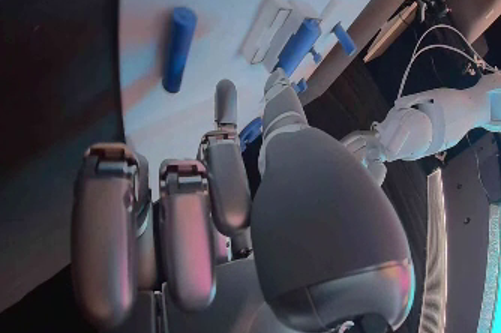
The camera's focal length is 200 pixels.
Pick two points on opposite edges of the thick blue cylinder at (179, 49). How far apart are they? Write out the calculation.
Physical size ≈ 4.7 cm
Opposite edges: (173, 92), (185, 8)
Size in the image = √((185 - 173)² + (92 - 8)²) = 85 px
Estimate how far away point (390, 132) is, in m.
0.341
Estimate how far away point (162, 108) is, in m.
0.158
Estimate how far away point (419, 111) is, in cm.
32.1
